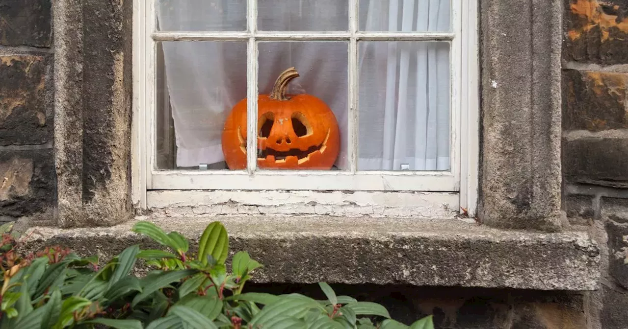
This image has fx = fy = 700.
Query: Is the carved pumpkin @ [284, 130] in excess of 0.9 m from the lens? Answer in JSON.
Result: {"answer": true}
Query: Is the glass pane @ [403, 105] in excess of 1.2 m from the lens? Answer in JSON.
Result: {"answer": true}
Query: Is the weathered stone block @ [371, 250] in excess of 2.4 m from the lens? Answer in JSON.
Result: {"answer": false}
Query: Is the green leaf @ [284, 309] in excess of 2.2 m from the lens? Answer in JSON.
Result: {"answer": false}
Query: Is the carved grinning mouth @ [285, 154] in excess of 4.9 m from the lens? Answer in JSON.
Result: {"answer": false}
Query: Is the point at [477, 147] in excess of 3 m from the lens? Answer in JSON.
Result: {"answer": false}
